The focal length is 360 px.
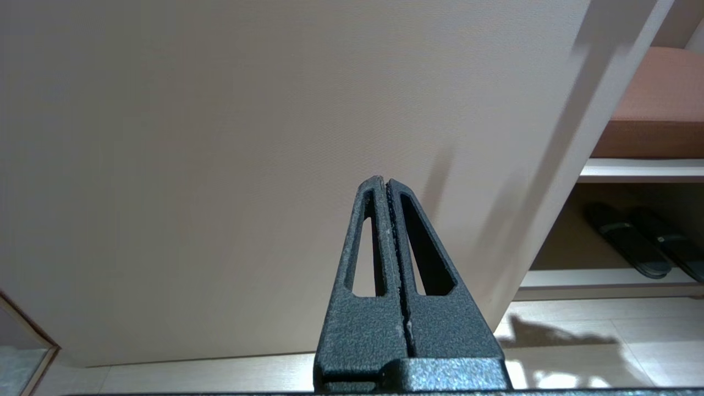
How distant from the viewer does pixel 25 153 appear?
457 mm

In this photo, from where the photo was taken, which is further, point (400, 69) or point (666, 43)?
point (666, 43)

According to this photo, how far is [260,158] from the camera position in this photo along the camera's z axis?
1.597ft

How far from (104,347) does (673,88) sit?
4.452 feet

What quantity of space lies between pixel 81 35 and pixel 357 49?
0.294 metres

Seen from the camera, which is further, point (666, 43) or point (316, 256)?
point (666, 43)

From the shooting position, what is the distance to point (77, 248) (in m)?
0.571

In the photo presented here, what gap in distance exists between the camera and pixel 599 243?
3.487 ft

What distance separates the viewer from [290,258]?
621 mm

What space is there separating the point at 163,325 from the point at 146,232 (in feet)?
0.890

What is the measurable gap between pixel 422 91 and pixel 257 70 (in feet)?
0.654

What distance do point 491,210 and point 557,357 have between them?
20.63 inches

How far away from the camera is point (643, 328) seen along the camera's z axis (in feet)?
3.024

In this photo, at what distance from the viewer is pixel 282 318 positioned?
735 mm

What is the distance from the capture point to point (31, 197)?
0.501m

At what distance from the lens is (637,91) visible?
2.471ft

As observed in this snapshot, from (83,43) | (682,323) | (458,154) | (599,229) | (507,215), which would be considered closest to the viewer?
(83,43)

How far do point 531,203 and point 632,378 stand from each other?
1.945 ft

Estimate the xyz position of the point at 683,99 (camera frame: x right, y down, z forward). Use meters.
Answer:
(0.680, -0.211, 0.731)

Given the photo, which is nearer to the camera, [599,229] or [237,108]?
[237,108]

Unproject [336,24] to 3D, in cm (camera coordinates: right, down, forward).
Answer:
(-1.8, -19.4, 38.8)

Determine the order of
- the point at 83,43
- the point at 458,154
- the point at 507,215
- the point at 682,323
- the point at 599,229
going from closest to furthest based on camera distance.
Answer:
the point at 83,43, the point at 458,154, the point at 507,215, the point at 682,323, the point at 599,229

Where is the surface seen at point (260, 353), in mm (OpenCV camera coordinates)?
(-213, 348, 823)
